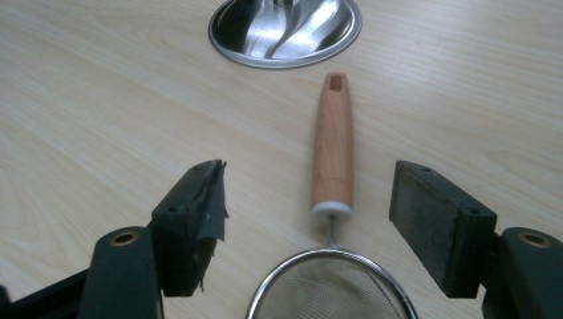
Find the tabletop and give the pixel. column 100, row 113
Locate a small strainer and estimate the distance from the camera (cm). column 332, row 265, 15.1 cm
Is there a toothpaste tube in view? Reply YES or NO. NO
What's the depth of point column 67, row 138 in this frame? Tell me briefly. Estimated at 21.7 cm.
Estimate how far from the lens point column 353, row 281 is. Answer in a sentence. The camera is 14.6 cm from point column 353, row 281.
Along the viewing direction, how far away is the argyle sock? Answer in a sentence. I don't see any argyle sock in this image.
